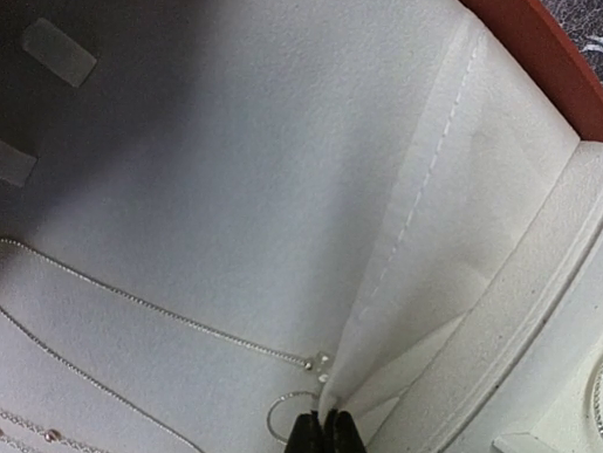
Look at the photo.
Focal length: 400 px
How long would a straight line from pixel 225,290 to pixel 316,301 be? Measure in centimetres. Tell me briefly.

approx 2.2 cm

How long would a straight line from pixel 532,439 to pixel 479,412 be? Measure in centimetres. Tell me briefly.

approx 4.5 cm

How long would a straight line from pixel 587,146 to pixel 72,255 be? Measure in centimetres. Tell me briefly.

approx 14.2 cm

how far away is pixel 316,301 from the camera in this shot
Measure in centimetres. Tell me briefly.

Approximately 9.7 cm.

Depth to pixel 72,255, please. Measure in centimetres. Answer in a sentence.

Its depth is about 8.2 cm.

